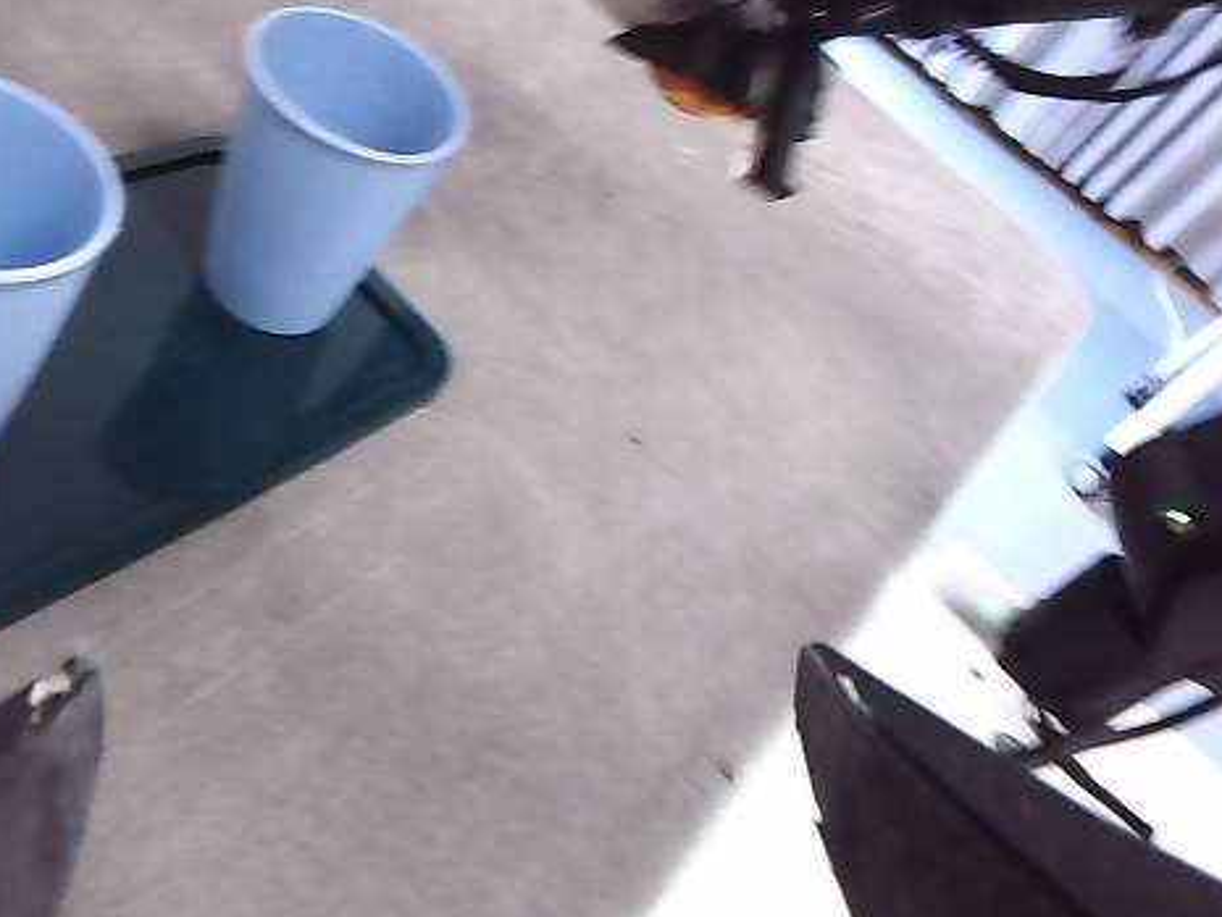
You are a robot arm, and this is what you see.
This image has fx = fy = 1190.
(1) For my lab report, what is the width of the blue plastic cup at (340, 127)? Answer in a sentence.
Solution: It's about 71mm across.
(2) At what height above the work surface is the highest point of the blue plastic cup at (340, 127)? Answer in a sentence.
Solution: It reaches 111mm.
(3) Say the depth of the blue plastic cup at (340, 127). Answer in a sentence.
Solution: It's 480mm away.
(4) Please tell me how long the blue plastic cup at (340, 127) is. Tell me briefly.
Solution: around 123mm
